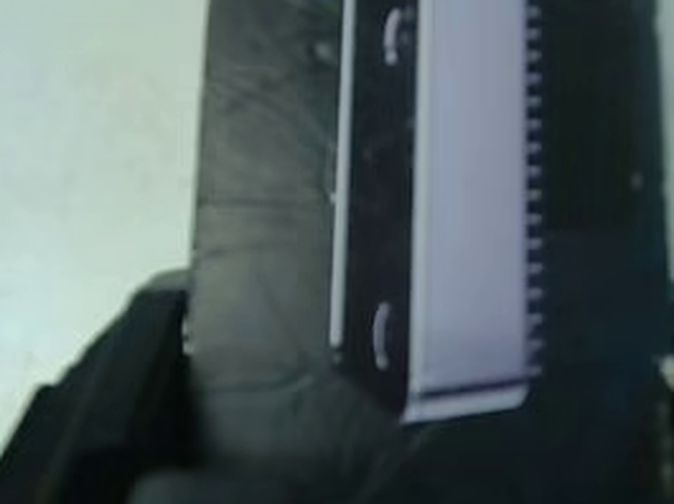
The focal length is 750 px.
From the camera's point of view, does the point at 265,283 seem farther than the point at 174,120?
No

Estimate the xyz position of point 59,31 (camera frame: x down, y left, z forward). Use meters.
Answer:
(-0.035, 0.045, 0.134)

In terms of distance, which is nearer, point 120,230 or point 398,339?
point 398,339

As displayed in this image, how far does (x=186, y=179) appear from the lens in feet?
0.403

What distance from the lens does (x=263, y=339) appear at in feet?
0.289

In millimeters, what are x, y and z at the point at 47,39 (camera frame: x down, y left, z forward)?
(-34, 46, 133)

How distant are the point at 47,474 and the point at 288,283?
0.108 ft

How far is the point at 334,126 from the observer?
9.6cm

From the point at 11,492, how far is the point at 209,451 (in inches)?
0.78

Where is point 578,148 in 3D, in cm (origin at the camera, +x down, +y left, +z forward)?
(-1.3, -3.0, 9.2)

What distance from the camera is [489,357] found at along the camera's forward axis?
0.083 m

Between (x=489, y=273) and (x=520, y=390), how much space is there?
1.4 cm

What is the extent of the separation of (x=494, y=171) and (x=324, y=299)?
2.6 cm

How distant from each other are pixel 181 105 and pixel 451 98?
0.051 metres

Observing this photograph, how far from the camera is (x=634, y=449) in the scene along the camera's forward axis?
0.078 metres

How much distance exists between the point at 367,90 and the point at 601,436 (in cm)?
5.1

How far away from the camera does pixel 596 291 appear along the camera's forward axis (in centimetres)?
8.6

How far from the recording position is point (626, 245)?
8.8 centimetres

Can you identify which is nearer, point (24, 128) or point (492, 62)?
point (492, 62)

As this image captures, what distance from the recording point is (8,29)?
134 mm

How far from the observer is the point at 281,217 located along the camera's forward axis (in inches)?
3.68
